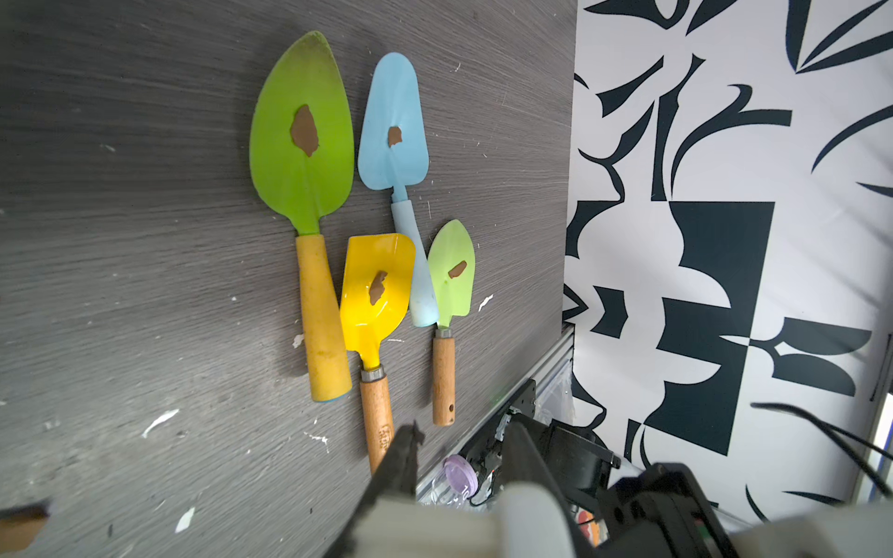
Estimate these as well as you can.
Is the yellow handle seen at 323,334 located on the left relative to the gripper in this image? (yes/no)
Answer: Yes.
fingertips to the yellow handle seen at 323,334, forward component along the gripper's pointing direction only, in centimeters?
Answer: 9.5 centimeters or so.
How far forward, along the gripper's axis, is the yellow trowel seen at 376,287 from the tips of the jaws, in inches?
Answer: The yellow trowel seen at 376,287 is 5.9 inches ahead.
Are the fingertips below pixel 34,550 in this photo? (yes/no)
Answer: No.
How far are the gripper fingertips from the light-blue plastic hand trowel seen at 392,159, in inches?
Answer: 8.2 inches.
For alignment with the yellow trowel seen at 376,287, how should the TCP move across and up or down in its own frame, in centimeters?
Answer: The alignment correction needed for the yellow trowel seen at 376,287 in the tool frame is 6.1 centimeters to the left and 3.4 centimeters down.
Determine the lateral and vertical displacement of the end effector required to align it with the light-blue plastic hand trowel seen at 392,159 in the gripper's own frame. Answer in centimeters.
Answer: Go 5.0 centimeters to the left and 4.9 centimeters up.
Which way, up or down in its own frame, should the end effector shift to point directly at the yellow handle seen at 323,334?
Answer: In gripper coordinates, the vertical direction toward the yellow handle seen at 323,334 is down.
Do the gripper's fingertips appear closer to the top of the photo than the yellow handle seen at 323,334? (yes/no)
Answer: No.
